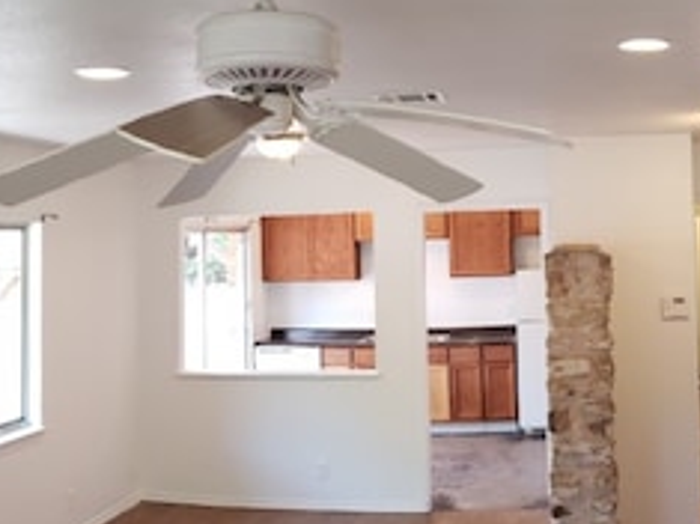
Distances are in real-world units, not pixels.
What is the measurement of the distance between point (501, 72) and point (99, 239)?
3319 millimetres

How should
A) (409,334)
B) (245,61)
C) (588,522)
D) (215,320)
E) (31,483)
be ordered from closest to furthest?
1. (245,61)
2. (588,522)
3. (31,483)
4. (409,334)
5. (215,320)

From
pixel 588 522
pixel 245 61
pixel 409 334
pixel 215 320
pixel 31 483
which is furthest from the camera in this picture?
pixel 215 320

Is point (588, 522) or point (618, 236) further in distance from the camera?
point (618, 236)

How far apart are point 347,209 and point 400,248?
16.3 inches

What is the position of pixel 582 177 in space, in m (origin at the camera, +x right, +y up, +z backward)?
(1.18, 0.42, -5.43)

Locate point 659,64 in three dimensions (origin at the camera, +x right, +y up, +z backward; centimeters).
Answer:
(93, 59, -327)

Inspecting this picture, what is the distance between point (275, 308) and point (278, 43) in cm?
757

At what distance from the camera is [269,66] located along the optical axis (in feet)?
5.52

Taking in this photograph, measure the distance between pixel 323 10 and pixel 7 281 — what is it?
3.29 metres

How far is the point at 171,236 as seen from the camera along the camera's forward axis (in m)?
6.45

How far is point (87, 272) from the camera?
5.77 m

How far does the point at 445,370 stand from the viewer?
29.2 feet

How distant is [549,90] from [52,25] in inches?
75.5

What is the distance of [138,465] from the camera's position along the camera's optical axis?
643 cm

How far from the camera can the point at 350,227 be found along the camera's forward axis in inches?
345

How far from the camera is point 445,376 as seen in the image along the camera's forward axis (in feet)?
29.2

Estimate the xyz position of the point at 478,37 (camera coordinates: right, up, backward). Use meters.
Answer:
(0.32, 0.59, -2.78)

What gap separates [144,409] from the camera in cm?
645

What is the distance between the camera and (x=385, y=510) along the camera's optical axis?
6.25 m

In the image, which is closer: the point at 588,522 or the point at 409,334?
the point at 588,522

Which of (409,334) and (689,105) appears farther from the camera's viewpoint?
(409,334)

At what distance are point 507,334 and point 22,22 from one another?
23.4 ft
